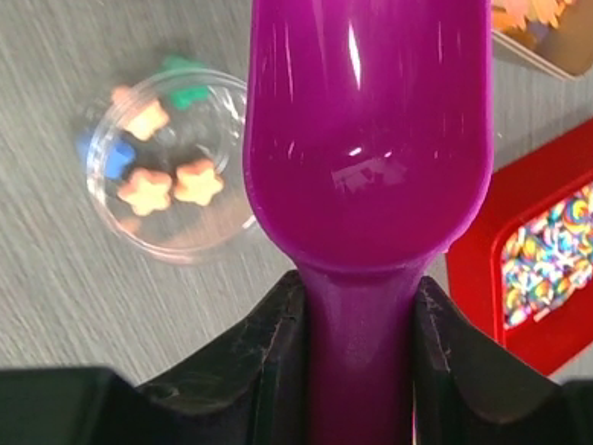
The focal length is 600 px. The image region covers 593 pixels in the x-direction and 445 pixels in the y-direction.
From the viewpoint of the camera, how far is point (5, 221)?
0.286m

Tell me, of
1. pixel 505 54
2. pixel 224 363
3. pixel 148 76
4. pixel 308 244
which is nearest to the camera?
pixel 224 363

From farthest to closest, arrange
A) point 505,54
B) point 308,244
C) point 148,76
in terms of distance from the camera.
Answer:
point 505,54, point 148,76, point 308,244

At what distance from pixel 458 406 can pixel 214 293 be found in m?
0.295

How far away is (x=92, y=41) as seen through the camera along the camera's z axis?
0.268m

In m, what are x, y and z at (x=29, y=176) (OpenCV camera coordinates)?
(-0.118, -0.021, 0.282)

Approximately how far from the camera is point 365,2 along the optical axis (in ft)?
0.399

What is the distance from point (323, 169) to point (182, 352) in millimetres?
268

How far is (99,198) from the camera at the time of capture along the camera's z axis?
0.948ft

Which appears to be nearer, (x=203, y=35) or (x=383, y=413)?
(x=383, y=413)

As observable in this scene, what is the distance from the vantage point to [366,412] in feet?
0.388

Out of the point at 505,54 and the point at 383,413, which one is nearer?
the point at 383,413

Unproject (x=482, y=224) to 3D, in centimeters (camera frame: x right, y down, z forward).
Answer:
(12.5, 0.2, 39.0)

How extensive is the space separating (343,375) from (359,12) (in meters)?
0.074

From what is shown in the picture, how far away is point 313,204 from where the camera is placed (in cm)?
12.1

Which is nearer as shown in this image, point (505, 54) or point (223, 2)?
point (223, 2)

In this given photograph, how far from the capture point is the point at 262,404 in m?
0.080

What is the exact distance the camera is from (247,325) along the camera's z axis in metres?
0.107

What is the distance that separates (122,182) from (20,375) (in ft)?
0.859

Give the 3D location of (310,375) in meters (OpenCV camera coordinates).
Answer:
(0.003, 0.031, 0.123)

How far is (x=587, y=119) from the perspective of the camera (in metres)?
0.455

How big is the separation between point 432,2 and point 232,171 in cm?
21.6

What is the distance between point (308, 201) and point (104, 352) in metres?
0.255
